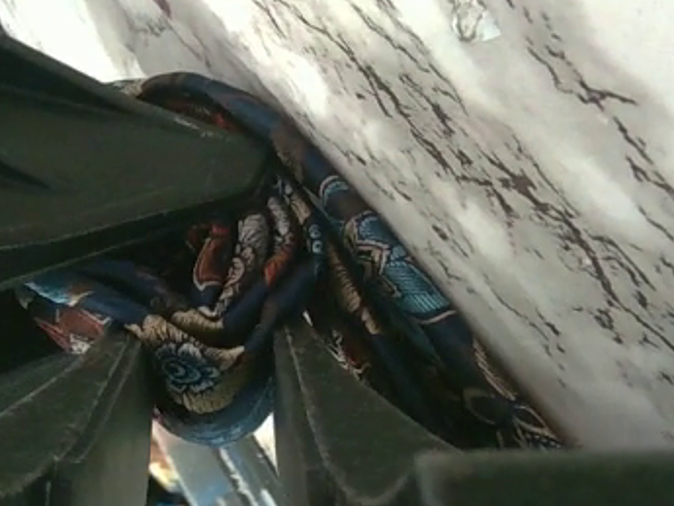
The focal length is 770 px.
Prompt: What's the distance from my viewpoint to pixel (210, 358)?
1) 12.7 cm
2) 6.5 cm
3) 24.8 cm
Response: 1)

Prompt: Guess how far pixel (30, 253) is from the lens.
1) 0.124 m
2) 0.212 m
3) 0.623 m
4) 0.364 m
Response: 1)

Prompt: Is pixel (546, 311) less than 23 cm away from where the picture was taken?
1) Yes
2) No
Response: 1)

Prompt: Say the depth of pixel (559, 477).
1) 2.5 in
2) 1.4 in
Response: 2)

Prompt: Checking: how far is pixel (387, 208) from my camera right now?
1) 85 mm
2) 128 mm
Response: 2)

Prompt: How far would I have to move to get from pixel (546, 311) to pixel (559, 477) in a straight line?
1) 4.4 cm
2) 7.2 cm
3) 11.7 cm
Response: 2)

